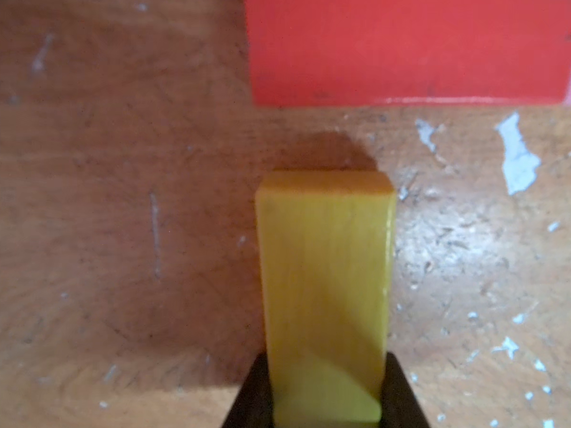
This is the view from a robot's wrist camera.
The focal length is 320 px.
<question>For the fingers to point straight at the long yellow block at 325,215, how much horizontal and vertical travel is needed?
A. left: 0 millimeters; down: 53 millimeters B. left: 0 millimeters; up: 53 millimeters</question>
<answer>B.</answer>
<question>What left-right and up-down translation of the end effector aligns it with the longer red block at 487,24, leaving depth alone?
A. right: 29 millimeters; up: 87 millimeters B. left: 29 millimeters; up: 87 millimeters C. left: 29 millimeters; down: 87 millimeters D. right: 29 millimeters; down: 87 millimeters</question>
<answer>A.</answer>
